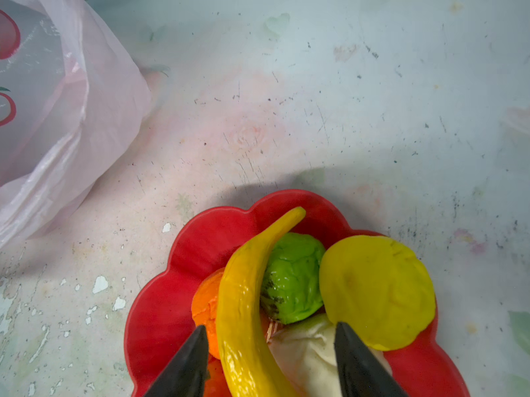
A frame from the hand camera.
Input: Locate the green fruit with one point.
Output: (293, 278)
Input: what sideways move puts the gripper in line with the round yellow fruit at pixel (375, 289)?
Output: Just about 5.9 centimeters to the right.
